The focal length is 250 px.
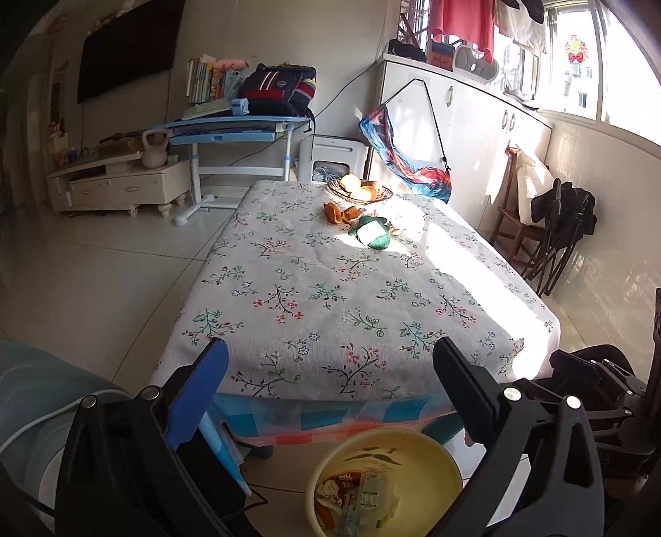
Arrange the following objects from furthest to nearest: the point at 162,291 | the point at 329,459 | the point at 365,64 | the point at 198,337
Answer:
1. the point at 365,64
2. the point at 162,291
3. the point at 329,459
4. the point at 198,337

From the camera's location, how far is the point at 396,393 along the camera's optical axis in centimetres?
21.9

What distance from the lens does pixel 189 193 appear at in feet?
4.896

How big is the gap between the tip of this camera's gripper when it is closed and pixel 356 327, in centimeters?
11.4

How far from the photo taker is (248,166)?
1.478 meters

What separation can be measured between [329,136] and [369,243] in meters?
1.177

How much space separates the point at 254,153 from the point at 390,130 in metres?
0.840

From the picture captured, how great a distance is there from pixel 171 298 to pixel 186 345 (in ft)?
2.532

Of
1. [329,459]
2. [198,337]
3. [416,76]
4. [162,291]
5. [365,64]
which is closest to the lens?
[198,337]

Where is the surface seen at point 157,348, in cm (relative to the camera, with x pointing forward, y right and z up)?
(63.1, -53.1, -24.6)

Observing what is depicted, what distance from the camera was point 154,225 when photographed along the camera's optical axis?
4.038 feet

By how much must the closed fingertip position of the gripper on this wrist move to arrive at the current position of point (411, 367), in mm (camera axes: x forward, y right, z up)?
(83, 76, -56)

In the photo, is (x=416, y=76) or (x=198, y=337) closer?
(x=198, y=337)

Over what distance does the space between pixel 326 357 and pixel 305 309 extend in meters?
0.063

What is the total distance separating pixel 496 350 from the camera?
0.227 metres

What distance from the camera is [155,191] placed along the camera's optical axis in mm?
1213

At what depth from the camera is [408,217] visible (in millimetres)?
508

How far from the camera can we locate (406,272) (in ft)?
1.099

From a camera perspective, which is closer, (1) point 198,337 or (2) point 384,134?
(1) point 198,337

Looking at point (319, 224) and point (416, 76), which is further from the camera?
point (416, 76)

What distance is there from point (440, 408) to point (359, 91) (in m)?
1.572

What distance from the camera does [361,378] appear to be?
0.210 m

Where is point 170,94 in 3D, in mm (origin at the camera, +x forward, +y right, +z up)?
(1188, -1086, 1196)

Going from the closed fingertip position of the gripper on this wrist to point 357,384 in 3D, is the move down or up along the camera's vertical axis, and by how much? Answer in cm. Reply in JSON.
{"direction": "down", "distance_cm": 6.9}

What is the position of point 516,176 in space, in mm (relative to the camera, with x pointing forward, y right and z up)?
(1189, 1166, 572)

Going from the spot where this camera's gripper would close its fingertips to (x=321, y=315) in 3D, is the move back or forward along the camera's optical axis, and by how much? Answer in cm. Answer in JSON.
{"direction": "forward", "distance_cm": 11.8}

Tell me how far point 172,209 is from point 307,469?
1615 millimetres
